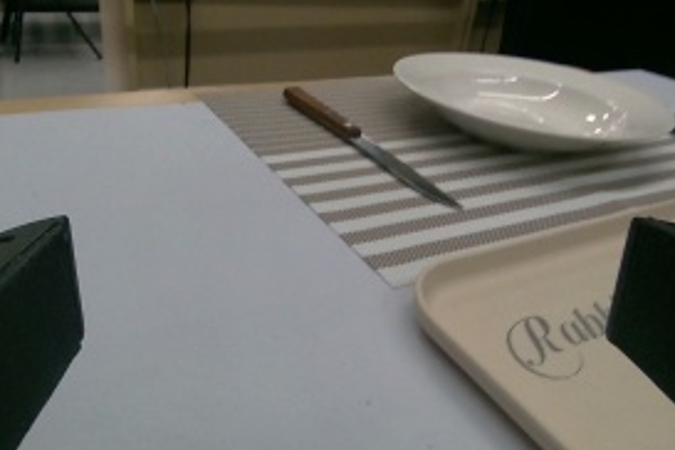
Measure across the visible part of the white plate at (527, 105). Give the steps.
Real span ≈ 19.2 cm
Edges: (404, 83), (670, 128)
Apparent span = sqrt((670 - 404)^2 + (128 - 83)^2) = 270 px
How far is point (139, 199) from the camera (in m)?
0.302
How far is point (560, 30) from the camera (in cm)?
143.7
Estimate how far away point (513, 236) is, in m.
0.299
